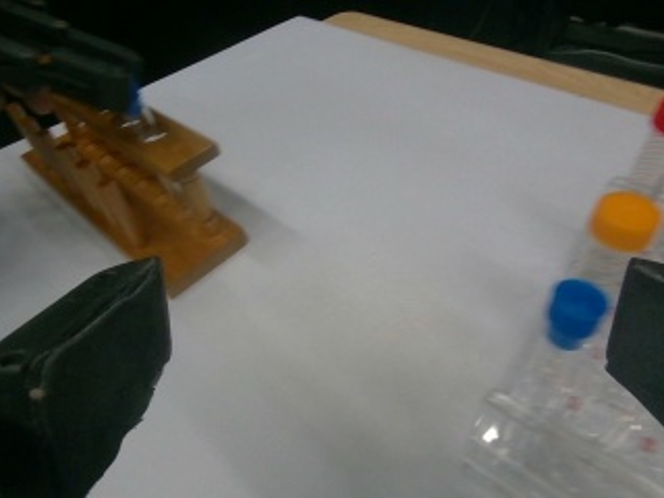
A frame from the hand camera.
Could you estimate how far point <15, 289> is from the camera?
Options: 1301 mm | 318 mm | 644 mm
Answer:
318 mm
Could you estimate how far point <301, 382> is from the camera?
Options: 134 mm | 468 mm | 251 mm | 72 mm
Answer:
251 mm
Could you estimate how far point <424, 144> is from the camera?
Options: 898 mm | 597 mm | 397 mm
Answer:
397 mm
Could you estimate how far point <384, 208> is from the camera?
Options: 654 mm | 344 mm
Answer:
344 mm
